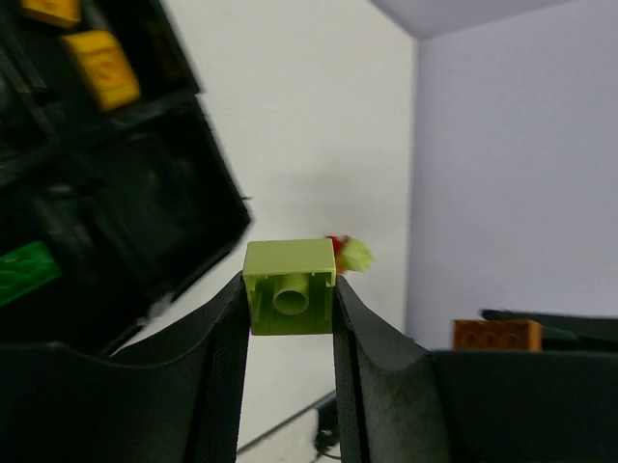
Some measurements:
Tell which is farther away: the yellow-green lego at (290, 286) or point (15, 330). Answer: point (15, 330)
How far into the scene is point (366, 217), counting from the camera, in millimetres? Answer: 712 mm
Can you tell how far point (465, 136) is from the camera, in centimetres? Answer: 80.4 cm
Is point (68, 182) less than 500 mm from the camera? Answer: yep
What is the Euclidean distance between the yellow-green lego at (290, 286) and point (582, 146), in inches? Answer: 30.3 in
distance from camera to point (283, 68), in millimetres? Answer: 513 mm
